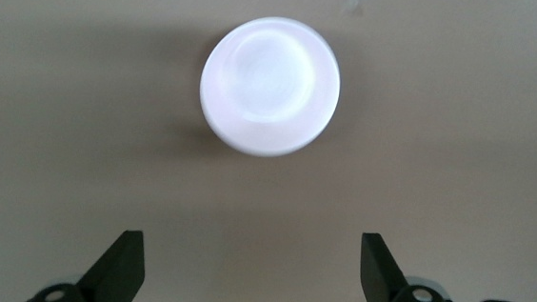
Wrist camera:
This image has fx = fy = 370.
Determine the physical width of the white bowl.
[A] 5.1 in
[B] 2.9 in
A
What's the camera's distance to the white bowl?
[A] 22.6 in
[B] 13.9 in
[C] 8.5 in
B
